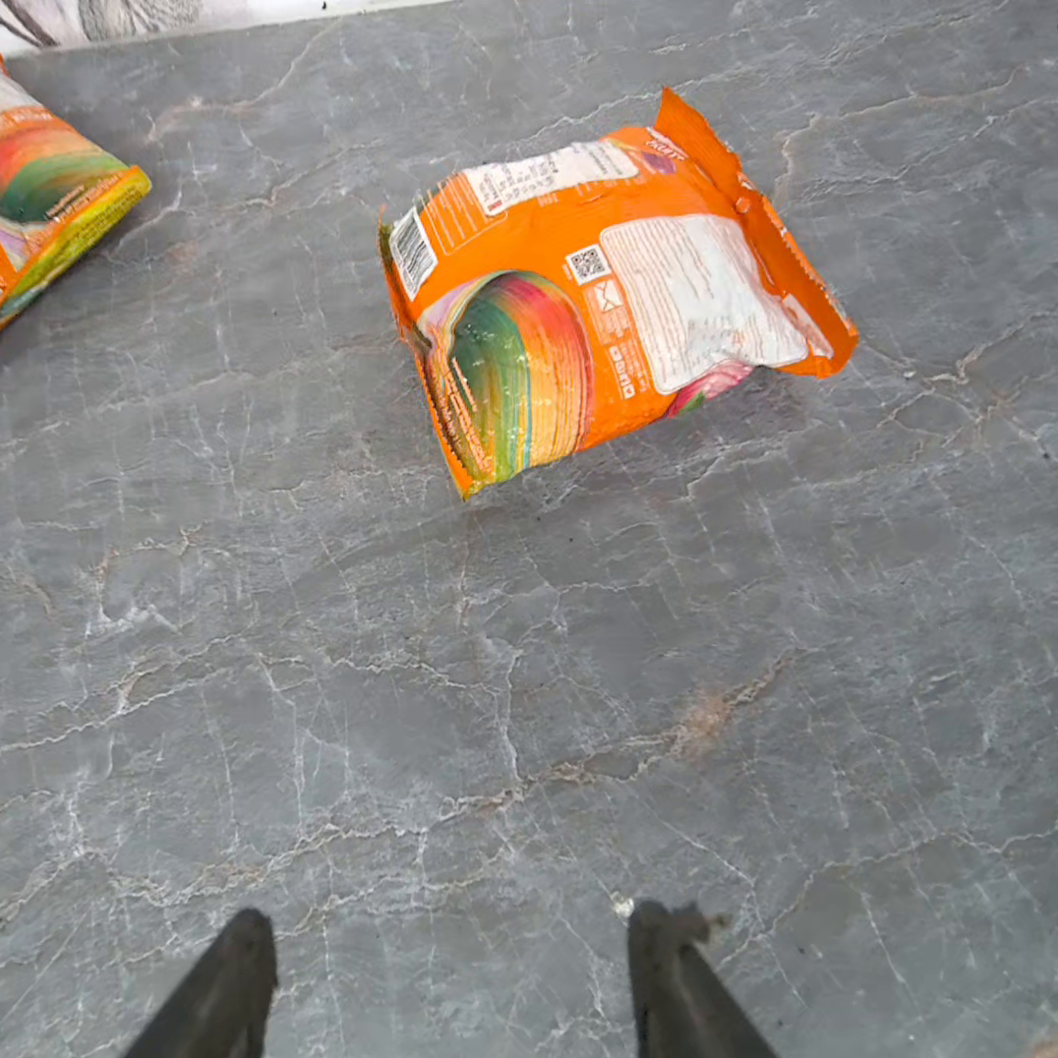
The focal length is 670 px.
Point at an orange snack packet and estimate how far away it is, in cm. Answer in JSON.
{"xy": [600, 276], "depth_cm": 21.7}
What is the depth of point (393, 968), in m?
0.197
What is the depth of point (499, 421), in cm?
21.5
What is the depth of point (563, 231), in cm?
22.4
